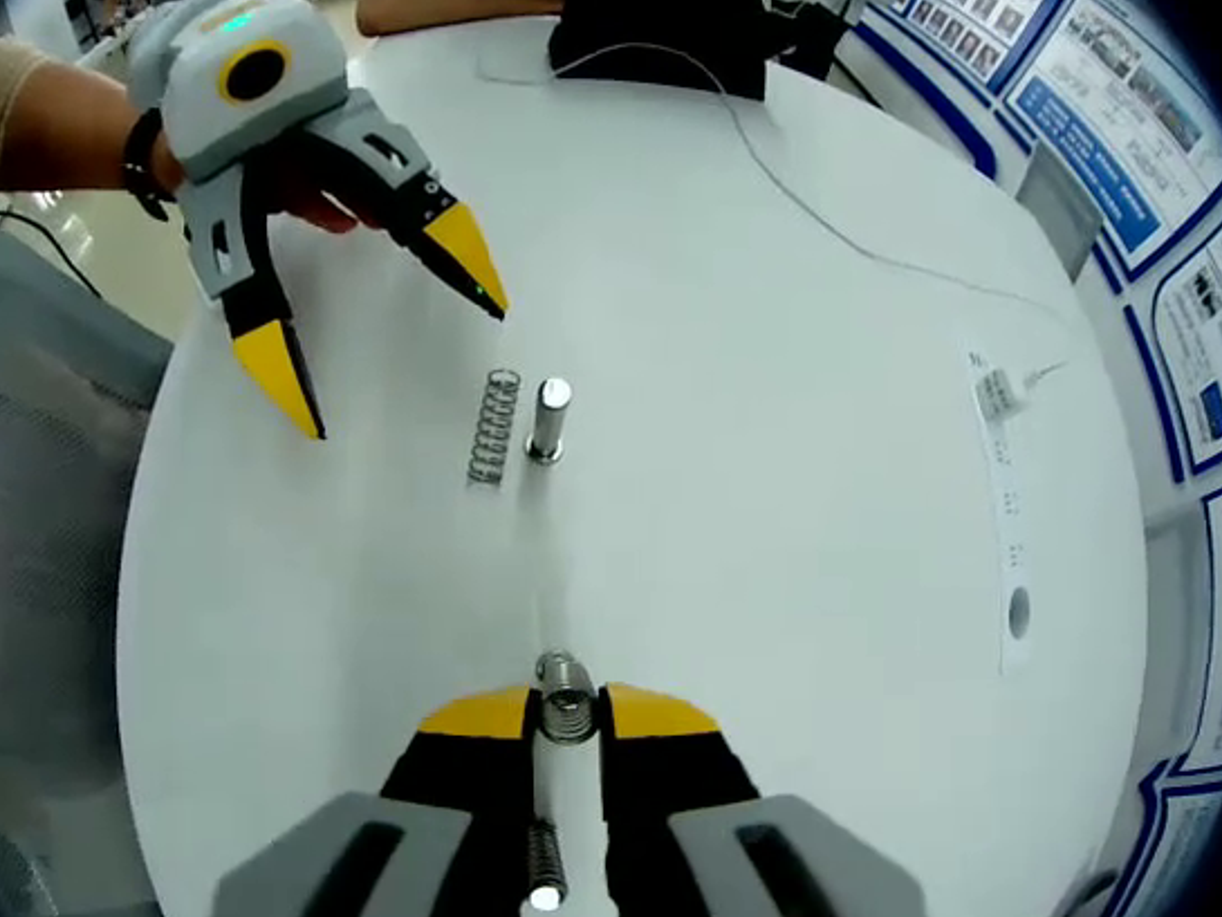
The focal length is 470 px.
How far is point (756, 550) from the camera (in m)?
0.214
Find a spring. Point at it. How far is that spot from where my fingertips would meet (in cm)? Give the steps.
Where the fingertips would meet: at (584, 680), depth ≈ 12.5 cm
Spring: at (503, 382), depth ≈ 21.8 cm
Ahead = object depth - fingertip depth = 21.8 - 12.5 = 9.3 cm
Right of the fingertips ≈ -3.5 cm
Down from the fingertips ≈ -10.0 cm
Total distance = sqrt(ahead^2 + right^2 + down^2) = sqrt(9.3^2 + (-3.5)^2 + (-10.0)^2) = 14.1 cm
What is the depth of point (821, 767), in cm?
18.2
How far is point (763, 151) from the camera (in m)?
0.328
